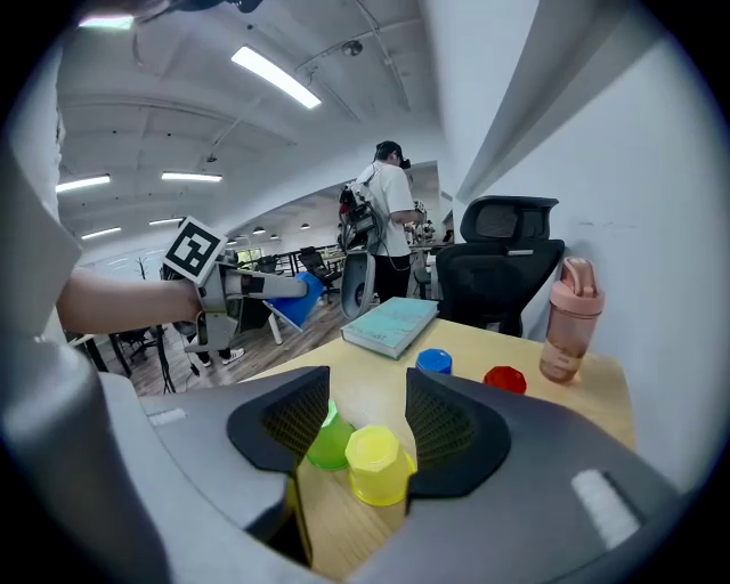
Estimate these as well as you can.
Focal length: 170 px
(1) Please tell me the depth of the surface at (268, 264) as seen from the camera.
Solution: 3.10 meters.
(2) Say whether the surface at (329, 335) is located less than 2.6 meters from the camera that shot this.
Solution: Yes.
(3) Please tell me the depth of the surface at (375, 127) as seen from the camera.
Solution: 2.34 meters.
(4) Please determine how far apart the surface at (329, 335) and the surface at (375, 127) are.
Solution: 3.38 meters.
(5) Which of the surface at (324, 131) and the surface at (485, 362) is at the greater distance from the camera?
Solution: The surface at (324, 131).
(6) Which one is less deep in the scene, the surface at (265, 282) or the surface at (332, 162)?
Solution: The surface at (265, 282).
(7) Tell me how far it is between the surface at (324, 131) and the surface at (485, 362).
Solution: 4.05 meters.
